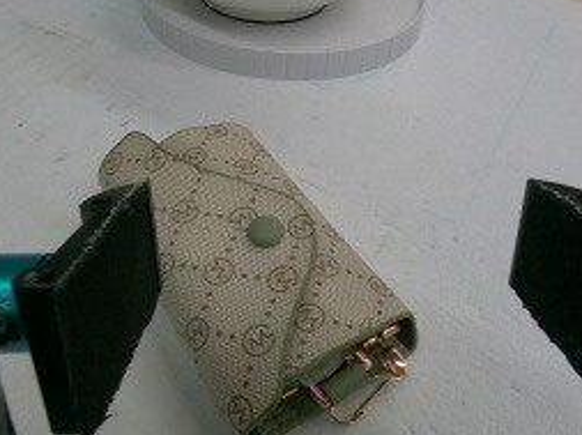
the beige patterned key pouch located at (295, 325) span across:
0.052m.
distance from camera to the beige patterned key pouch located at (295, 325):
0.128m.
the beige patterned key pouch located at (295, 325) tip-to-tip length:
0.108m.
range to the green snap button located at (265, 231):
0.137m.
